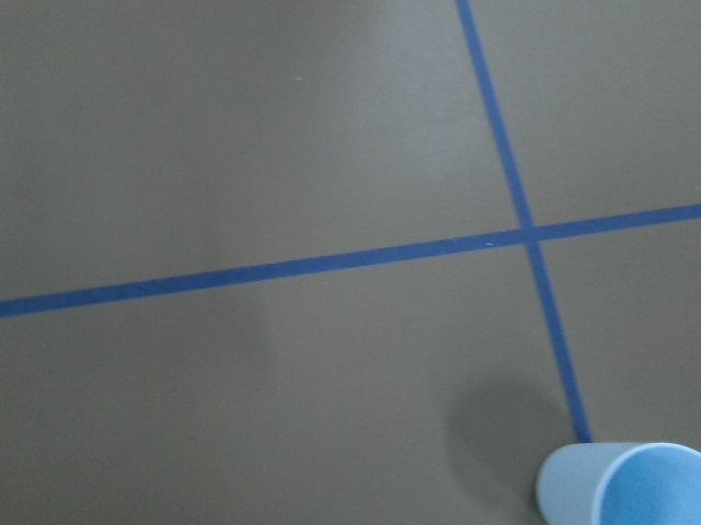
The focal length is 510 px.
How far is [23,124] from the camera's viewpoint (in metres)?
0.326

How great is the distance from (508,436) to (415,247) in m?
0.131

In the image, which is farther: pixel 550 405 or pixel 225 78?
pixel 225 78

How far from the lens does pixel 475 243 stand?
336 millimetres

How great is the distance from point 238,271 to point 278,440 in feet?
0.345

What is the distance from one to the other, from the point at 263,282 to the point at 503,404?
16.8cm

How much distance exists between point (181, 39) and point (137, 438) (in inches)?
10.24

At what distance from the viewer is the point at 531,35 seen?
372mm

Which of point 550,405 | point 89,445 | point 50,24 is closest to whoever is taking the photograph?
point 89,445

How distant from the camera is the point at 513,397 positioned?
1.043ft

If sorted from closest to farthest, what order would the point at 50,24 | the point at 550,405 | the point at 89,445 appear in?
1. the point at 89,445
2. the point at 550,405
3. the point at 50,24

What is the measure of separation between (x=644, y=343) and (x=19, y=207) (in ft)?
1.338

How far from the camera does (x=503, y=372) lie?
0.321 m

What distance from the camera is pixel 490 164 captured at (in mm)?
349

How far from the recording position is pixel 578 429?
1.039ft

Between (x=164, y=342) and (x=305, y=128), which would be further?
(x=305, y=128)

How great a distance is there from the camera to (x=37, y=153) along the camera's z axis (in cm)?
32.3

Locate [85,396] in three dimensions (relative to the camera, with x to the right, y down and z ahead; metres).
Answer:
(-0.154, 0.077, 0.296)

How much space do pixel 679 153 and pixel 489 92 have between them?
14.4 centimetres

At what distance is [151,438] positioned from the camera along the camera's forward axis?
29.5 centimetres

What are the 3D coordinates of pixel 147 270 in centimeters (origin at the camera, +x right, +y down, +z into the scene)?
(-12.5, 0.4, 31.4)

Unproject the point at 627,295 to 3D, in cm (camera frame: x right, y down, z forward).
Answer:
(18.4, 2.1, 33.8)

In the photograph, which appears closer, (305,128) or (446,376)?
(446,376)
